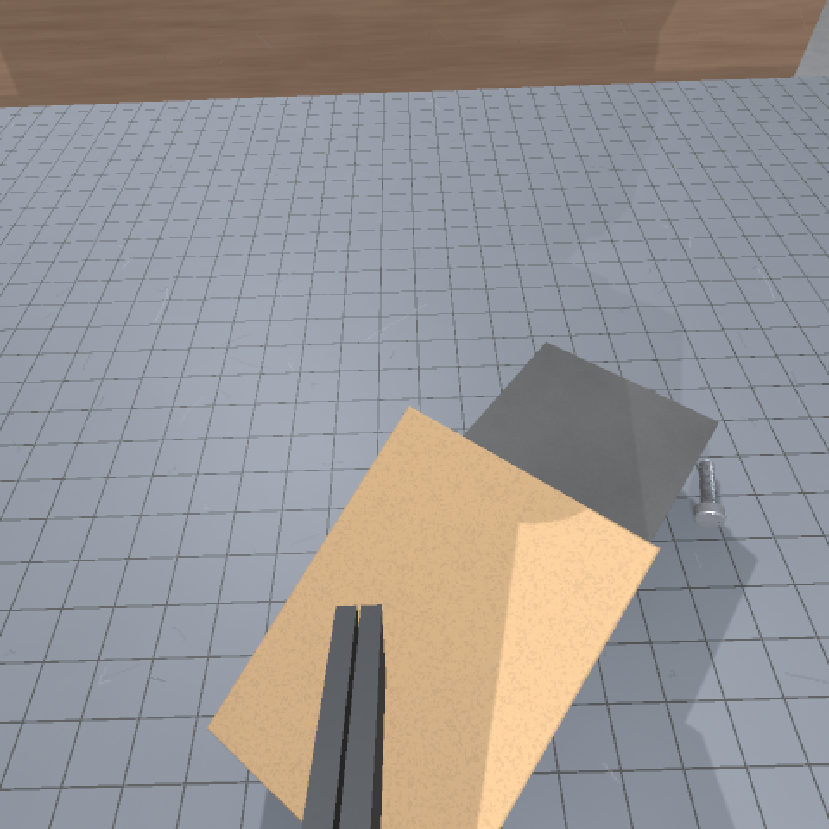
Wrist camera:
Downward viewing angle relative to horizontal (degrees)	51
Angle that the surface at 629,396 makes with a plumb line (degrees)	90
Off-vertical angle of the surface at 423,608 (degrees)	63
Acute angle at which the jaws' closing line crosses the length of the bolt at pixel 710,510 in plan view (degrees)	74
